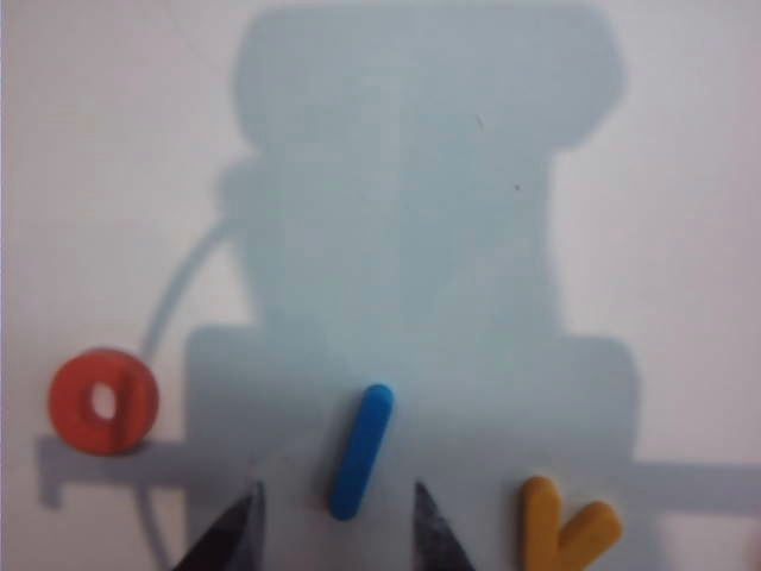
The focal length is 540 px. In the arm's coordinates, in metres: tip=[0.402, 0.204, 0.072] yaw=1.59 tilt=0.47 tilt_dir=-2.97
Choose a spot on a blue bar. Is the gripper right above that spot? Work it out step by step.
Blue bar: at (359, 450)
Where the gripper would land: (357, 441)
Error right in the picture ~ 0.001 m
Error up in the picture ~ -0.002 m
Picture right, in the arm's axes = (cos(yaw), sin(yaw)) = (cos(1.59), sin(1.59)) = (-0.019, 1.000)
Picture up, in the arm's axes = (-sin(yaw), cos(yaw)) = (-1.000, -0.019)
Move = error right * picture right + error up * picture up = 0.001 * (-0.019, 1.000) + (-0.002) * (-1.000, -0.019) = (0.002, 0.001) m
Goal = tip + move = (0.402, 0.204) + (0.002, 0.001) = (0.404, 0.205) m
Distance to move = sqrt(0.002**2 + 0.001**2) = 0.002 m
Lined up (within 0.02 m)? 0.002 < 0.02, so yes
